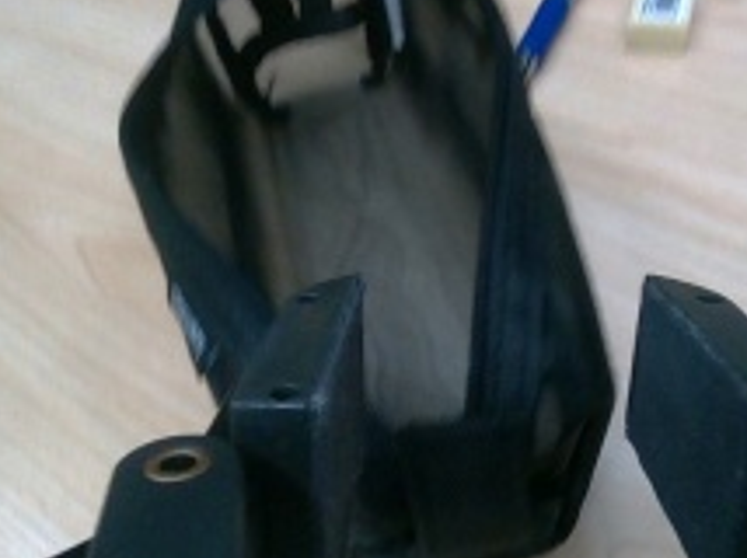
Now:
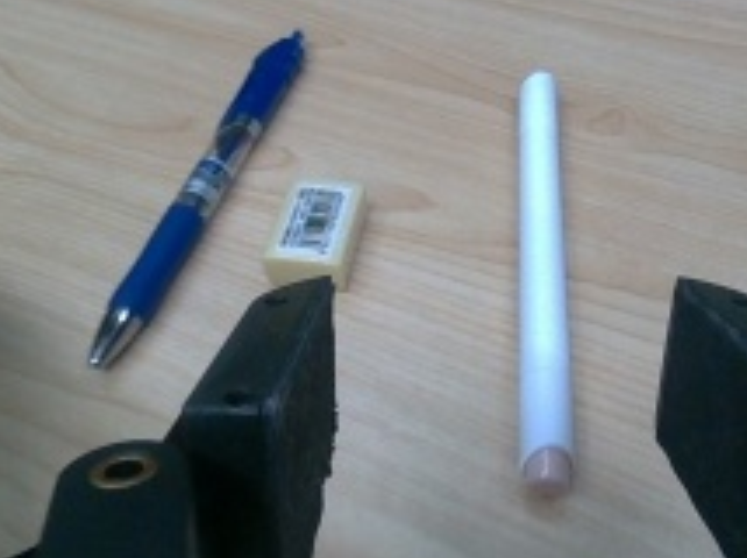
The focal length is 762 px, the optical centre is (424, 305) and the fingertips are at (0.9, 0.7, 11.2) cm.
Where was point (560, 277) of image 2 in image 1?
out of view
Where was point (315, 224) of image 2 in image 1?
out of view
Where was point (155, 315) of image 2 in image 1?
[544, 63]
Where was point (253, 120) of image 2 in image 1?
out of view
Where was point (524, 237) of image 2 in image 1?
out of view
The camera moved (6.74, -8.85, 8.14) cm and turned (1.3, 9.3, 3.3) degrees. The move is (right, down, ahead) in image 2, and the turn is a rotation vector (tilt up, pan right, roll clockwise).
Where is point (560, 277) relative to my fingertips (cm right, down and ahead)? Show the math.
Match in image 1: out of view, so can't triangulate
Depth by eye ≈ 20.3 cm
Right of the camera = (x − centre x) × depth / focal length = (560 − 424) × 20.3 / 762 = 3.6 cm
Down from the camera = (y − centre y) × depth / focal length = (277 − 305) × 20.3 / 762 = -0.7 cm
From the fingertips = (right, down, depth) − fingertips = (3.6, -0.7, 20.3) − (0.9, 0.7, 11.2) = (2.7, -1.4, 9.1) cm
Between the fingers? no
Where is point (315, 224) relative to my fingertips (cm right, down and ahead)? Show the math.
Match in image 1: out of view, so can't triangulate
Depth by eye ≈ 21.3 cm
Right of the camera = (x − centre x) × depth / focal length = (315 − 424) × 21.3 / 762 = -3.0 cm
Down from the camera = (y − centre y) × depth / focal length = (224 − 305) × 21.3 / 762 = -2.3 cm
From the fingertips = (right, down, depth) − fingertips = (-3.0, -2.3, 21.3) − (0.9, 0.7, 11.2) = (-3.9, -3.0, 10.1) cm
Between the fingers? no
